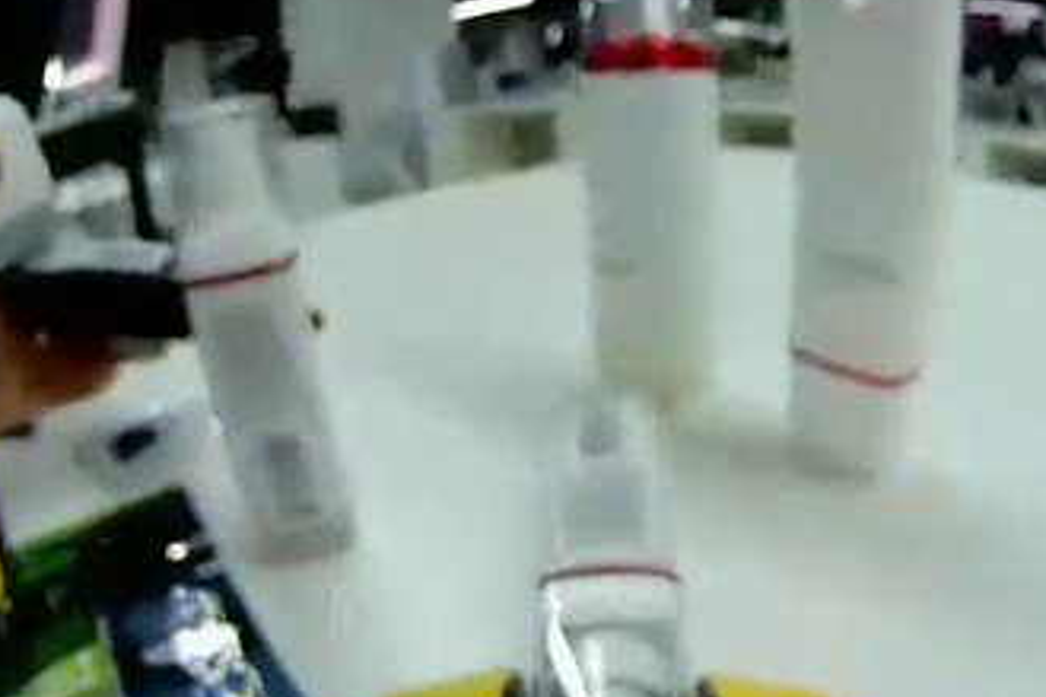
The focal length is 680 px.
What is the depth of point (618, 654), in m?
0.11
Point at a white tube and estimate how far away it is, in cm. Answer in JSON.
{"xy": [866, 144], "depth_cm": 16.1}
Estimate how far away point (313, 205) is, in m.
1.94
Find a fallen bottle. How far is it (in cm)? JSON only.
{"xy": [608, 606], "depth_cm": 12.2}
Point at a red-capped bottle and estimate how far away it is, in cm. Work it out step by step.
Pixel: (646, 211)
Endpoints: (583, 167), (716, 167)
Size in pixels = 716 − 583 = 133 px
Real size ≈ 4.5 cm
Distance from the camera = focal length × real size ÷ size in pixels = 680 × 4.5 ÷ 133 = 23.0 cm
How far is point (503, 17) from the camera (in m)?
4.59
